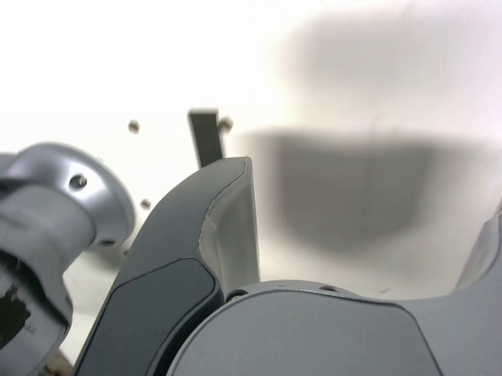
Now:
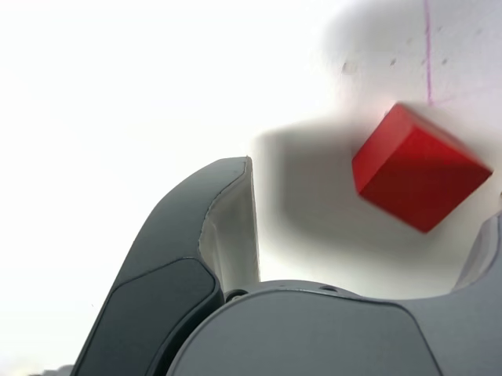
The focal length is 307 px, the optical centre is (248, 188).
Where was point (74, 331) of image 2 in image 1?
[72, 58]
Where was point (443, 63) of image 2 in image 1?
out of view
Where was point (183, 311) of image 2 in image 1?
on the gripper
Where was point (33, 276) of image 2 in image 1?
out of view
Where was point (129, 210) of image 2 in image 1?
out of view
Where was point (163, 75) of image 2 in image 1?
out of view
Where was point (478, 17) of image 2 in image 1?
out of view
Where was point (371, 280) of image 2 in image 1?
out of view
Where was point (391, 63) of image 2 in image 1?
out of view
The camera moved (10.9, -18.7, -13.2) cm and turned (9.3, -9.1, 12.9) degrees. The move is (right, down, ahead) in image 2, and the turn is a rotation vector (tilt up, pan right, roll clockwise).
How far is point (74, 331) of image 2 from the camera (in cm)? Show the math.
Same point in image 1: (72, 58)
Lens distortion: small
Without the rotation = (72, 58) rotated by (-9.3, 9.1, -12.9) degrees = (121, 152)
Parallax in y = 152 - 331 = -179 px
Pixels from centre = 152 - 188 = -36 px
Depth = (focal length · move down - pixels from centre · move ahead) / parallax = (307 · (-18.7) - (-36) · (-13.2)) / (-179) = (-5740.9 - 475.2) / (-179) = -6216.1 / (-179) = 34.7 cm
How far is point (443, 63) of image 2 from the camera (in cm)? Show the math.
Same point in image 1: out of view, so can't triangulate
Depth ≈ 14.5 cm
